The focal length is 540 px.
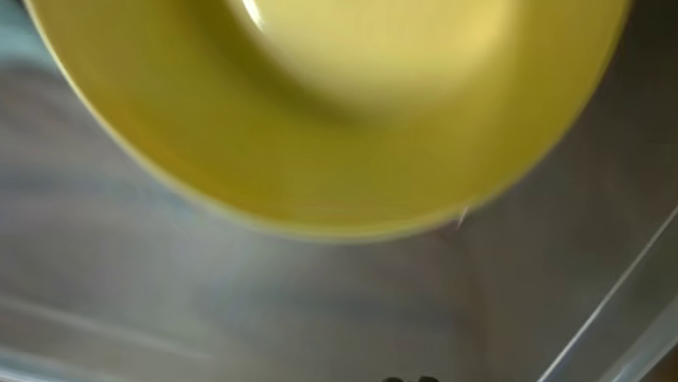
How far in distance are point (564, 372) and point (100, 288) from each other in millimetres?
207

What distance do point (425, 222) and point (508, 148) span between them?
0.026 meters

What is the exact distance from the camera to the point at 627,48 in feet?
0.555

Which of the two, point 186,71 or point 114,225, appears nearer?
point 186,71

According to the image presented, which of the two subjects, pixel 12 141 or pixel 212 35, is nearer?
pixel 212 35

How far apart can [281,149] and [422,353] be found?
0.439ft

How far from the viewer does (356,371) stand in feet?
0.798

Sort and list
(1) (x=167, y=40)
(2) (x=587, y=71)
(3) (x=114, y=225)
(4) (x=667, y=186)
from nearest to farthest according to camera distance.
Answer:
(2) (x=587, y=71) → (1) (x=167, y=40) → (4) (x=667, y=186) → (3) (x=114, y=225)

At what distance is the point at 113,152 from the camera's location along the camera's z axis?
0.202 meters

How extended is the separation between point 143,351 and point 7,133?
0.105m

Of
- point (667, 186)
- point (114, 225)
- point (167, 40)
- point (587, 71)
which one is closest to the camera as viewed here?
point (587, 71)

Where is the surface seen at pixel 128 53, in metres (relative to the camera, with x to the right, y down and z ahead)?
(-0.048, -0.031, 0.132)

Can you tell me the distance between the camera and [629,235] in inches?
7.86

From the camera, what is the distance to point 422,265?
21.4 centimetres

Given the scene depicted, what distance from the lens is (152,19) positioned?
0.138m

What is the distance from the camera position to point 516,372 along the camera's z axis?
0.237 meters

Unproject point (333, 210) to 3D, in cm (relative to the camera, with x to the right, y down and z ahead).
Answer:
(-0.1, 0.5, 13.1)

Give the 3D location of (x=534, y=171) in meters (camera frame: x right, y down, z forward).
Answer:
(0.072, -0.007, 0.192)

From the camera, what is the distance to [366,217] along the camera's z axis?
0.422 feet

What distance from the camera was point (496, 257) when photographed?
0.688 ft

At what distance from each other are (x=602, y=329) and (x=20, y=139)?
0.241m

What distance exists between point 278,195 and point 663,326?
18.8 cm

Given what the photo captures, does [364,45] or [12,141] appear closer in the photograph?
[364,45]
